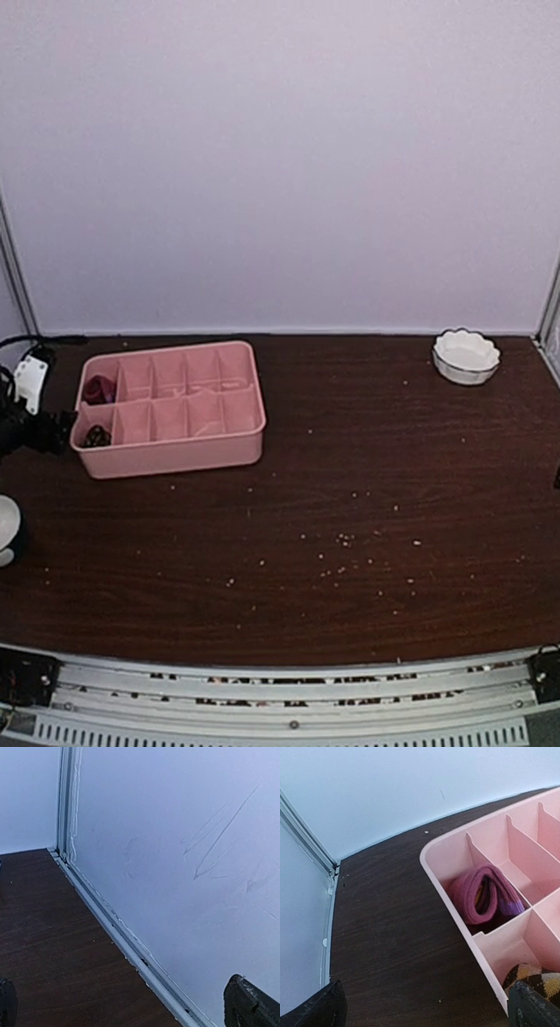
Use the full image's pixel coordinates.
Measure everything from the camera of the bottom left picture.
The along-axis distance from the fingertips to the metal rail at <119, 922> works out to 27 centimeters.
